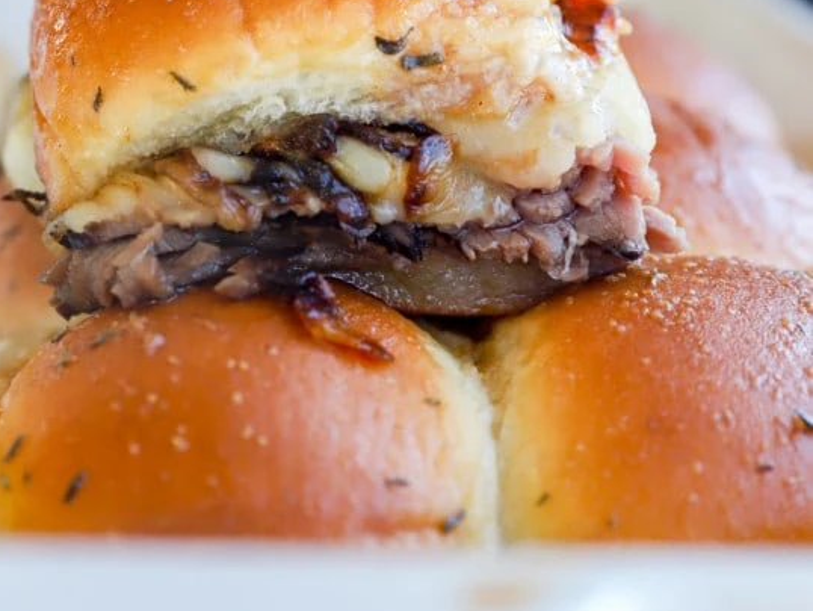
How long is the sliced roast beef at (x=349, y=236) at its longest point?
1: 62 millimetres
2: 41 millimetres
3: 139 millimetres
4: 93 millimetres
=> 1
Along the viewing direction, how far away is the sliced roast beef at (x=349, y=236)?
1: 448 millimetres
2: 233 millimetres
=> 2
